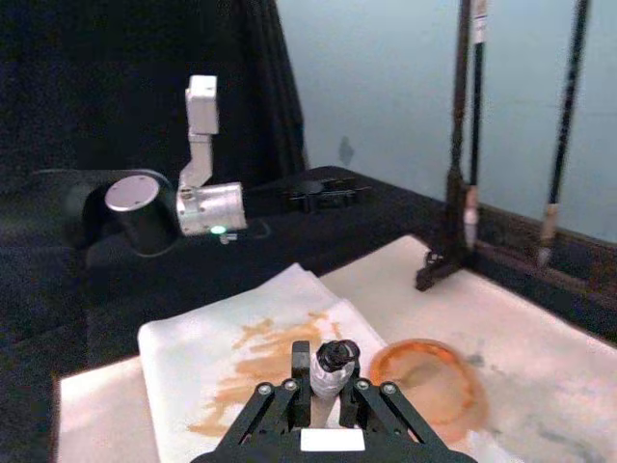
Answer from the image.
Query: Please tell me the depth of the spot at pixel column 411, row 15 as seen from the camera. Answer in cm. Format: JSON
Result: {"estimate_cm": 61.3}
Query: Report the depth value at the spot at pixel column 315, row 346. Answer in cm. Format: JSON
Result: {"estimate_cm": 40.2}
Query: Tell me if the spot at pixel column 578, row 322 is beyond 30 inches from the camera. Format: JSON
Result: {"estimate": false}
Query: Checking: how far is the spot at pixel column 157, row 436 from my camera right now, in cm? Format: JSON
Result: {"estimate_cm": 33.9}
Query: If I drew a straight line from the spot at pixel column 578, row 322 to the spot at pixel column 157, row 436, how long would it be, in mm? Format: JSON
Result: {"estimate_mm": 422}
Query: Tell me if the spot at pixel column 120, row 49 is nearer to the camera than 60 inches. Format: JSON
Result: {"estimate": true}
